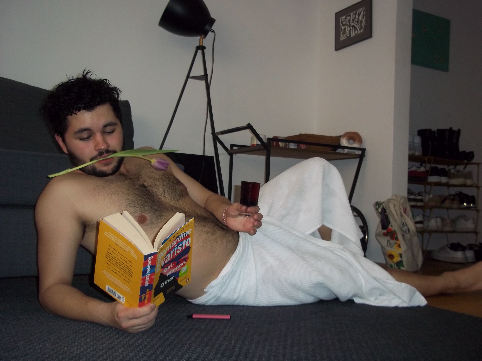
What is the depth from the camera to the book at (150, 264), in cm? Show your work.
Opposite edges: (95, 258), (191, 258)
Actual size across the line of sight ≈ 20.5 cm
Size in pixels = 191 - 95 = 96 px
Focal length ≈ 500 px
Distance = focal length × actual size / size in pixels = 500 × 20.5 / 96 = 106.8 cm
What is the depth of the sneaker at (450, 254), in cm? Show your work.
Opposite edges: (431, 253), (464, 253)
Actual size across the line of sight ≈ 20.8 cm
Size in pixels = 464 - 431 = 33 px
Distance = focal length × actual size / size in pixels = 500 × 20.8 / 33 = 315.2 cm
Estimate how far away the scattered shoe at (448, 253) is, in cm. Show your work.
Opposite edges: (431, 253), (464, 253)
Actual size across the line of sight ≈ 20.9 cm
Size in pixels = 464 - 431 = 33 px
Distance = focal length × actual size / size in pixels = 500 × 20.9 / 33 = 316.7 cm
